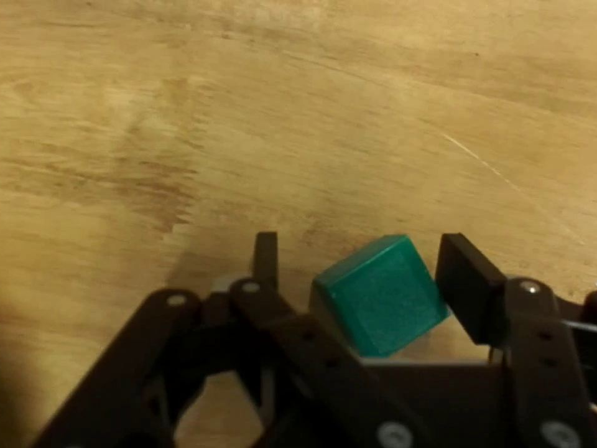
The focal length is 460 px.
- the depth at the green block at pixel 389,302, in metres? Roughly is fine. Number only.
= 0.16
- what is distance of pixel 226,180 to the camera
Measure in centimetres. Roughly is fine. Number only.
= 18
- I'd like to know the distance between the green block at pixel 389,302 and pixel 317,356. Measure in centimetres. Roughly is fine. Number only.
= 8
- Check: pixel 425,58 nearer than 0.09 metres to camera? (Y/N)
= N
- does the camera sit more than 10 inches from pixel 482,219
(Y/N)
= N
